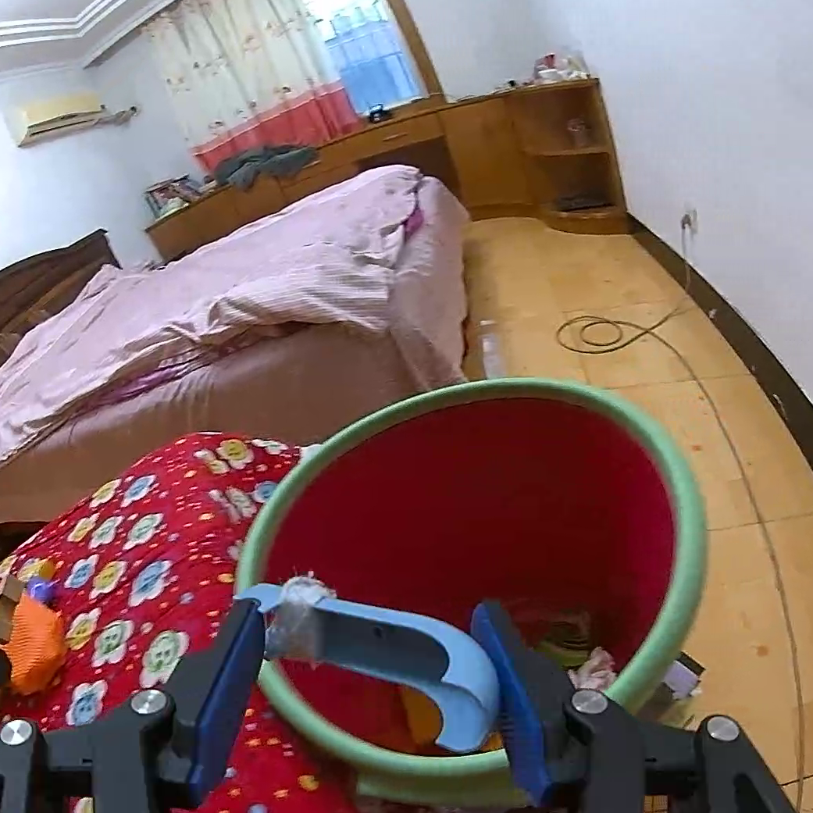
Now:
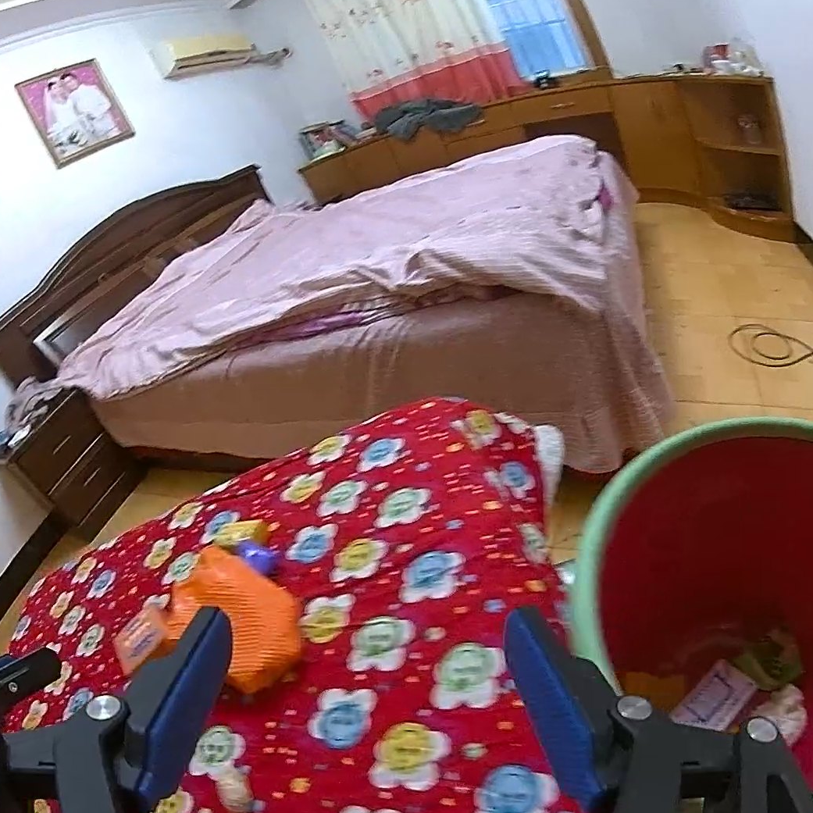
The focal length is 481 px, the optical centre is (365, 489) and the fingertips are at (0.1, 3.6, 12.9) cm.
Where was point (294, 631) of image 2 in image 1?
[57, 643]
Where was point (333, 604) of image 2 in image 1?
[87, 617]
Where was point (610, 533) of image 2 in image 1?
[281, 519]
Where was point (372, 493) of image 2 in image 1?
[125, 523]
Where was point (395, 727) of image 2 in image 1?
[116, 707]
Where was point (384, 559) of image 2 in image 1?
[123, 575]
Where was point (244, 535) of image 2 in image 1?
[34, 573]
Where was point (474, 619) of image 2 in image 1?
[172, 612]
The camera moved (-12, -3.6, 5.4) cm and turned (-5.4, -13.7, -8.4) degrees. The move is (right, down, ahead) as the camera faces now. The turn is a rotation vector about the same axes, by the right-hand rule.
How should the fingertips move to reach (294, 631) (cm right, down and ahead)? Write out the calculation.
Match in image 1: (57, 643)
Lens distortion: too large to triangulate
Depth by eye ≈ 28.4 cm
Right of the camera ≈ -4.4 cm
Down from the camera ≈ 8.7 cm
From the fingertips = (right, down, depth) − fingertips = (-4.4, 8.7, 28.4) − (0.1, 3.6, 12.9) = (-4.5, 5.1, 15.5) cm
Would the fingertips close on that exact spot? no
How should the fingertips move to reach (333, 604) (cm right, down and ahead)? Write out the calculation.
Match in image 1: (87, 617)
Lens distortion: too large to triangulate
Depth by eye ≈ 31.0 cm
Right of the camera ≈ -2.1 cm
Down from the camera ≈ 7.6 cm
From the fingertips = (right, down, depth) − fingertips = (-2.1, 7.6, 31.0) − (0.1, 3.6, 12.9) = (-2.2, 4.0, 18.1) cm
Would the fingertips close on that exact spot? no
